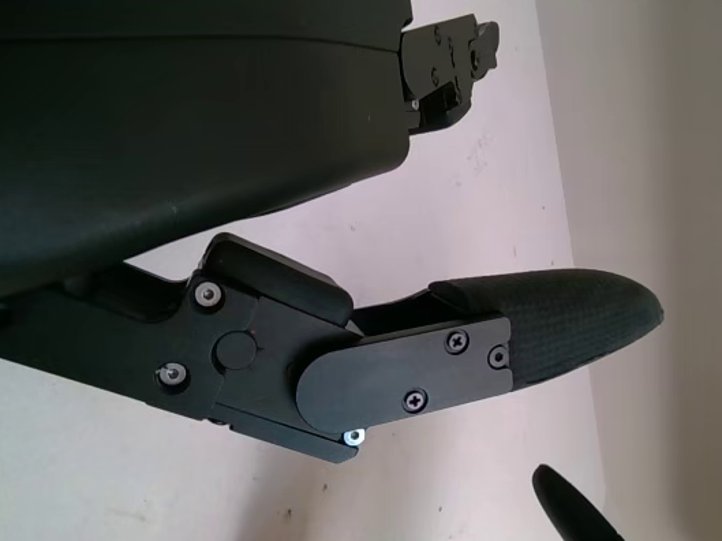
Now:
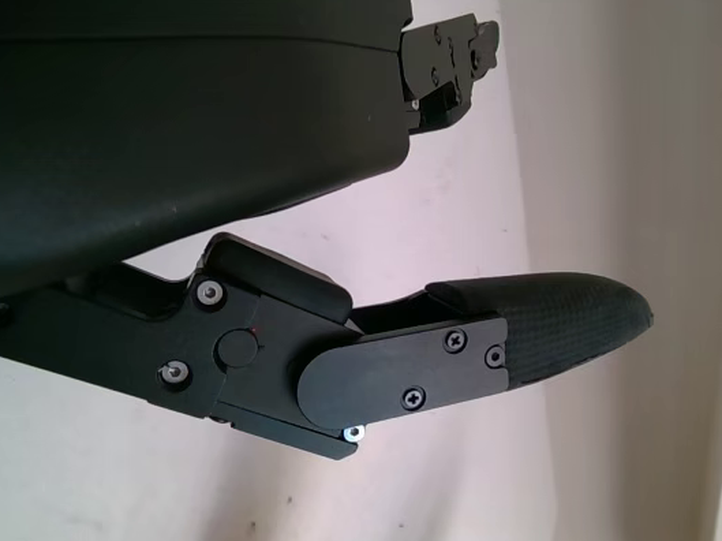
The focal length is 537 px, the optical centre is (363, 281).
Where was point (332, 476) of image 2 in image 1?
[367, 463]
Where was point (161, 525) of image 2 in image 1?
[199, 514]
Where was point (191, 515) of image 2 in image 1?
[228, 504]
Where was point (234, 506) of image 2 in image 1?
[269, 494]
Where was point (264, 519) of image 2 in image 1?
[300, 507]
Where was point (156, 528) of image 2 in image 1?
[194, 517]
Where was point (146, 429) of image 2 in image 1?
[180, 425]
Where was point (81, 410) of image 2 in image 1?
[117, 409]
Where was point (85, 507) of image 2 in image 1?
[125, 499]
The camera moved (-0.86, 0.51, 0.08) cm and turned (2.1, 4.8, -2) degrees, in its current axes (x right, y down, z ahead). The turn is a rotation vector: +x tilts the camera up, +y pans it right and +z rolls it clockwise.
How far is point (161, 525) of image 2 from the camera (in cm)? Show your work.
In image 1: (199, 514)
Lens distortion: small
Without the rotation = (199, 514) rotated by (-2.1, -4.8, 2) degrees = (136, 538)
Shift in x = 136 − 161 = -25 px
Pixels from centre = 136 − 363 = -227 px
Depth = (focal length × move right − pixels from centre × move ahead) ÷ shift = (537 × (-0.86) − (-227) × 0.08) ÷ (-25) = (-461.82 − (-18.16)) ÷ (-25) = -443.66 ÷ (-25) = 17.7 cm
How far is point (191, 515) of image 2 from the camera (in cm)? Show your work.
In image 1: (228, 504)
Lens distortion: small
Without the rotation = (228, 504) rotated by (-2.1, -4.8, 2) degrees = (168, 528)
Shift in x = 168 − 191 = -23 px
Pixels from centre = 168 − 363 = -195 px
Depth = (focal length × move right − pixels from centre × move ahead) ÷ shift = (537 × (-0.86) − (-195) × 0.08) ÷ (-23) = (-461.82 − (-15.6)) ÷ (-23) = -446.22 ÷ (-23) = 19.4 cm
